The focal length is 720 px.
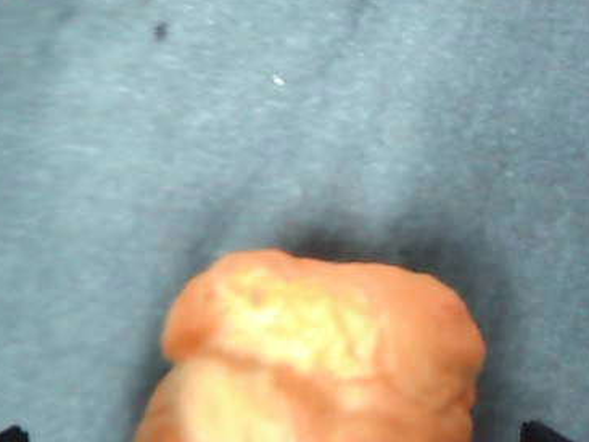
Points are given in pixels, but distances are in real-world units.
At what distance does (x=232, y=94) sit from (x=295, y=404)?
0.083m

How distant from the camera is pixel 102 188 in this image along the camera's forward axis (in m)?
0.166

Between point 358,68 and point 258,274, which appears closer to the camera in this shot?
point 258,274

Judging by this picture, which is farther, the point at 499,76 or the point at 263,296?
the point at 499,76

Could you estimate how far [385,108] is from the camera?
0.166 metres

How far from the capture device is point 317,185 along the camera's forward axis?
16.2 centimetres

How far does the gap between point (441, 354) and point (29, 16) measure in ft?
0.422

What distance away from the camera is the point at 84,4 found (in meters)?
0.179

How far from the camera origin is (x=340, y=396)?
114mm

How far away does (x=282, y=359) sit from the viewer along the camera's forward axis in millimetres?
117

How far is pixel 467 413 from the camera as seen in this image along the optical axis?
12.2 cm

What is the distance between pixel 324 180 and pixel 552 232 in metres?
0.050

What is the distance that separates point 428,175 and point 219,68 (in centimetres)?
5.4

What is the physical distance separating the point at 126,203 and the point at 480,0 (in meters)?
0.093

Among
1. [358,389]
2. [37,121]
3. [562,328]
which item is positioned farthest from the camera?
[37,121]

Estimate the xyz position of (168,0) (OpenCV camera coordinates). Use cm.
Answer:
(-3.0, -5.2, 17.7)

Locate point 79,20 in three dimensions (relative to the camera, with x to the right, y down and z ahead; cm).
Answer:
(-5.2, -4.8, 17.8)

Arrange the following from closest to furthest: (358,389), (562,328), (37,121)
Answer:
1. (358,389)
2. (562,328)
3. (37,121)

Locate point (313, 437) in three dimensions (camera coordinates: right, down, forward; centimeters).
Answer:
(0.3, 3.4, 11.0)

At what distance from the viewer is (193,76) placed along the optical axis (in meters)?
0.171

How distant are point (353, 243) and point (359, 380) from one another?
4.7 centimetres

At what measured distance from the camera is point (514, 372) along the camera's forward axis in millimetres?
149
